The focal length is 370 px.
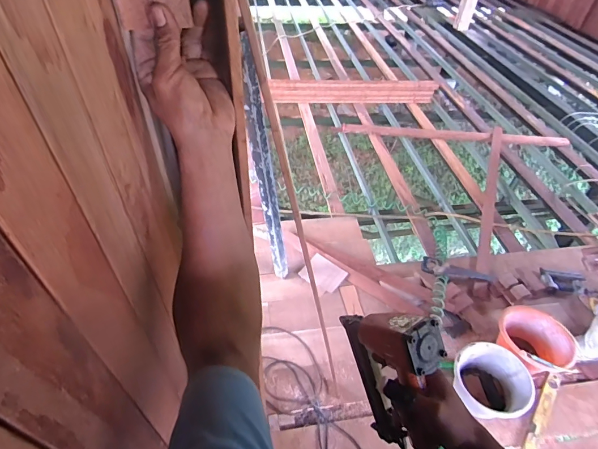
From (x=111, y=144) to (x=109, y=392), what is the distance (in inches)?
7.86

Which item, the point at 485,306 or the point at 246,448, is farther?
the point at 485,306

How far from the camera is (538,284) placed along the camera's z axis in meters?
1.776

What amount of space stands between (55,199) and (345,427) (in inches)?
54.98

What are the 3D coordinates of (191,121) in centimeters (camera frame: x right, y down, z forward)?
(-10.5, -10.0, 35.8)

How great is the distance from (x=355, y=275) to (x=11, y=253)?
176.2cm

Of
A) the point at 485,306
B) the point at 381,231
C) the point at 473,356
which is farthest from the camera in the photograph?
the point at 381,231

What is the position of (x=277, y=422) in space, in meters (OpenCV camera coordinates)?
(-0.080, 0.745, 1.388)

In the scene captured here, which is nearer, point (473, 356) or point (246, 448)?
point (246, 448)

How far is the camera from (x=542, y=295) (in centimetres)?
175.9

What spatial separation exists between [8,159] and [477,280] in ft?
6.427

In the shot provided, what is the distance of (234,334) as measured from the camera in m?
0.378

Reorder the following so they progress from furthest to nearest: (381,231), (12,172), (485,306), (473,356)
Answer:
(381,231), (485,306), (473,356), (12,172)

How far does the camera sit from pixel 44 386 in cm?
19.8

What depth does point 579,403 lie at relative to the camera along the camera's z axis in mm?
1373

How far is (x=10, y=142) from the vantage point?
184mm

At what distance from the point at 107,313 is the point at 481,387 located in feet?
5.032

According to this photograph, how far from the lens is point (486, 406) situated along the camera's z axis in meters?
1.293

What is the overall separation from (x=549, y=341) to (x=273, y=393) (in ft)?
3.673

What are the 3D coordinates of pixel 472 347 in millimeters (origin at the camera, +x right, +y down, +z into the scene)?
(661, 467, 1405)

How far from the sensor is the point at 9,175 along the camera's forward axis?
18.1 cm

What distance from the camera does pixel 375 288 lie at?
72.36 inches
